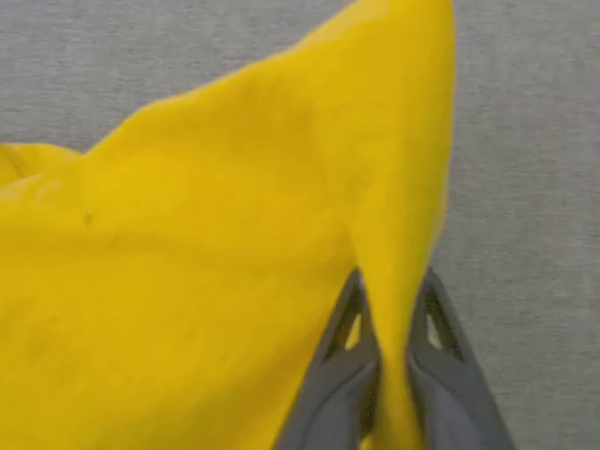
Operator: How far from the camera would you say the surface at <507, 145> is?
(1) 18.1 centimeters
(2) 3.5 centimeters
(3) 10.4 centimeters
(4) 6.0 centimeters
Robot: 1
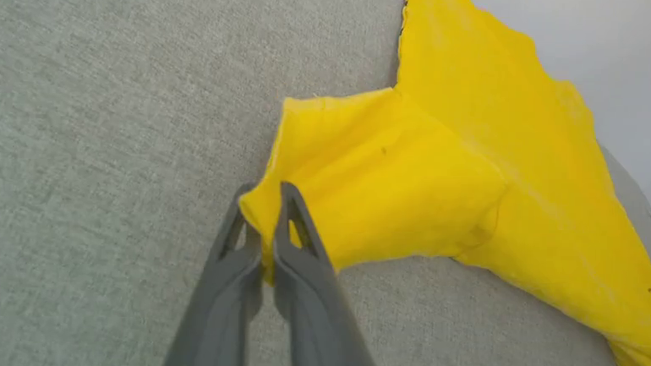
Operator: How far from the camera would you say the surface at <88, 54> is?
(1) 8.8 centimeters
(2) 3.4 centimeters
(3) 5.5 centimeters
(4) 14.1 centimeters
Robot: 4
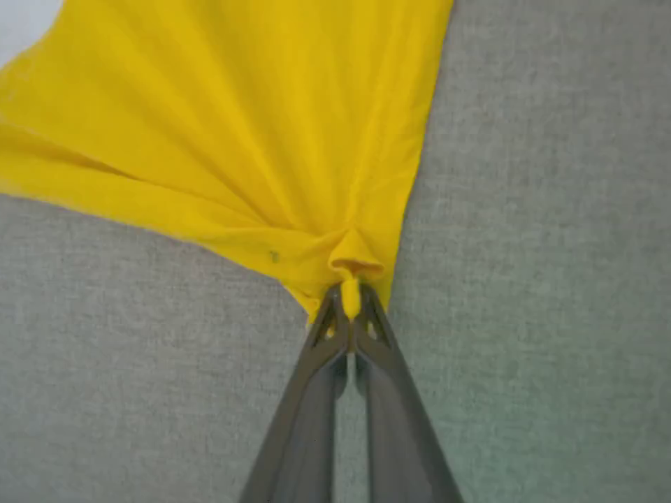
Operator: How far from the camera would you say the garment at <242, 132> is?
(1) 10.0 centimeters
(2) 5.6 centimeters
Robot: 1
